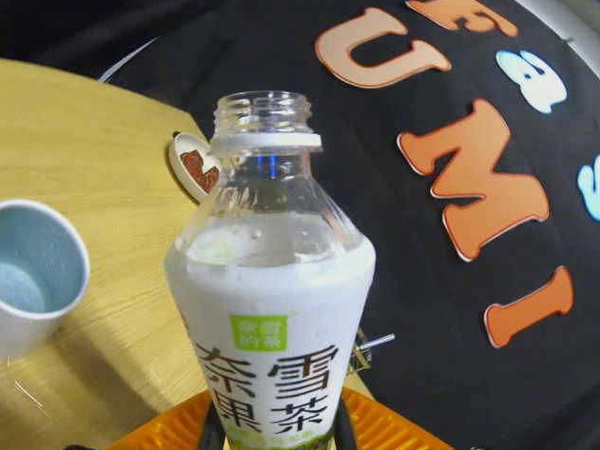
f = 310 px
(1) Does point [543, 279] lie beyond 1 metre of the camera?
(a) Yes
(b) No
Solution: b
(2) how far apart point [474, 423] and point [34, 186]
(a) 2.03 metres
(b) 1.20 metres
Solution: b
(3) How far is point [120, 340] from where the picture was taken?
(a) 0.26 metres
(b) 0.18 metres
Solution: a
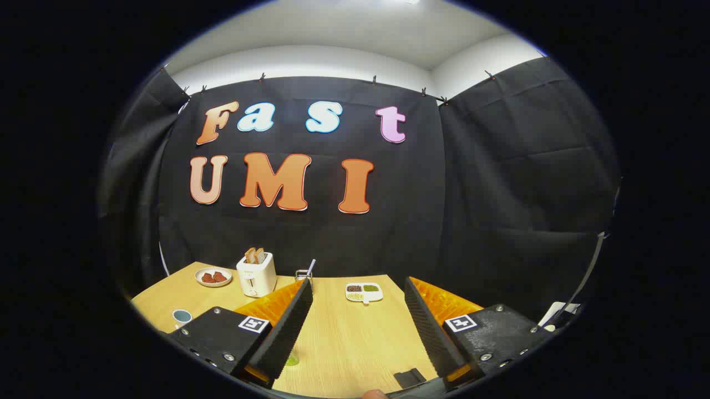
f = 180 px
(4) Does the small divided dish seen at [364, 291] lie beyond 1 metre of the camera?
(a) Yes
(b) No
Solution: b
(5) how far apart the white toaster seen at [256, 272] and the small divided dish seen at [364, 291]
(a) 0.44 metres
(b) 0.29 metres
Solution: a
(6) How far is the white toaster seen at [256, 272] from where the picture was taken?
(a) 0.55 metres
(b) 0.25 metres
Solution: a
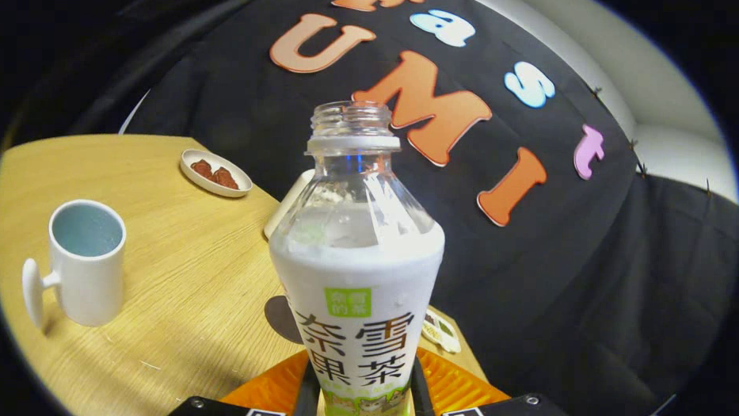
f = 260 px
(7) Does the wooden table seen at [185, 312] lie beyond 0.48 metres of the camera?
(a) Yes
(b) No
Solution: b
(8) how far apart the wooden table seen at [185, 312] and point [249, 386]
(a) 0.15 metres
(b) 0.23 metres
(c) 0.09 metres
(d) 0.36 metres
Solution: b
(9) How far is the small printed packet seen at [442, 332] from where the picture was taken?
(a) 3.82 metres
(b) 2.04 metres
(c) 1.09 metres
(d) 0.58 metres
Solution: d
